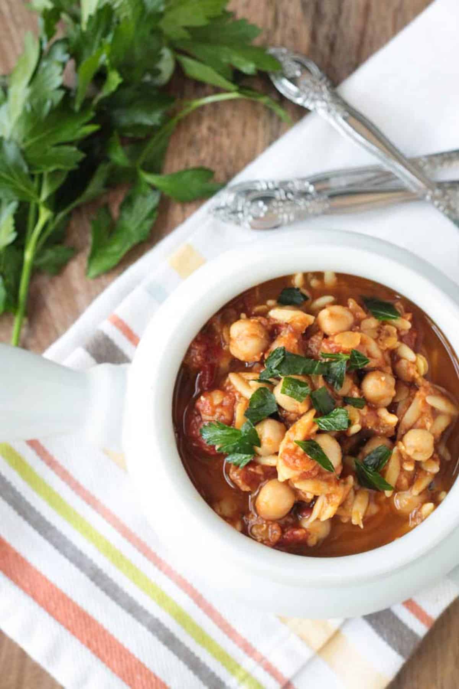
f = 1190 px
### I'm curious how wide the chickpea near 248,340 is.
0.5 in

### the depth at the green herb leaf near 122,229?
17.0 in

### Estimate the actual length of the chopped parsley garnish near 290,365.
0.7 in

### What is the length of the green herb leaf near 122,229 at its widest or tallest, whichever is longer?
1.5 in

### what depth is the chopped parsley garnish near 290,365 at
13.8 in

